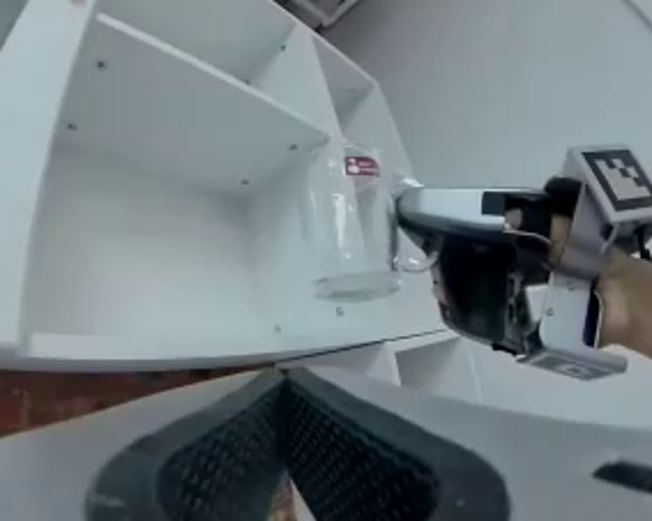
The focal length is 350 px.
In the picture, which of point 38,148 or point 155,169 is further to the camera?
point 155,169

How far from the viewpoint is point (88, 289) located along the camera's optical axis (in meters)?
0.403

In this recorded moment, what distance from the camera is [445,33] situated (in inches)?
42.90

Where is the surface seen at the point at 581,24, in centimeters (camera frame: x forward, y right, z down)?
(79.6, 80.3, -66.4)

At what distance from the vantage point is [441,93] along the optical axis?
3.593ft

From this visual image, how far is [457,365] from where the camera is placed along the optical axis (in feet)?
2.190

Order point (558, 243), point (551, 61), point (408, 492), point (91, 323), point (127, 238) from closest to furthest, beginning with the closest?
point (408, 492) < point (558, 243) < point (91, 323) < point (127, 238) < point (551, 61)

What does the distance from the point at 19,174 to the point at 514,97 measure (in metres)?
1.179

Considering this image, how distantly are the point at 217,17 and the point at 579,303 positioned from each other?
28.70 inches

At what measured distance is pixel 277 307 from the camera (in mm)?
587

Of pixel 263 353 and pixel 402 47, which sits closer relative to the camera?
pixel 263 353

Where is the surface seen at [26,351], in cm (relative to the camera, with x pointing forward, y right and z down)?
(16.1, -17.2, 6.1)

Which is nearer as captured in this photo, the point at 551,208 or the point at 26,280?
the point at 26,280

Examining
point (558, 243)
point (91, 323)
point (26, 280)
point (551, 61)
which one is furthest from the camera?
point (551, 61)

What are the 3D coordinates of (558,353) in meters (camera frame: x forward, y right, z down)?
(0.198, 0.142, 0.060)

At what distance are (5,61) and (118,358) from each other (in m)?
0.237

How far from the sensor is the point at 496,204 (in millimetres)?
229

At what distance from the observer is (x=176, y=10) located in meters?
0.521

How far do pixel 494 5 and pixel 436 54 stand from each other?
0.270 meters

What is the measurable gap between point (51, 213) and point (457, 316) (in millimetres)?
492

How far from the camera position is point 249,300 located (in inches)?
24.23

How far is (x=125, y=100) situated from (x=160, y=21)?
318mm

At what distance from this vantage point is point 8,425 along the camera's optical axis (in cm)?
32.4
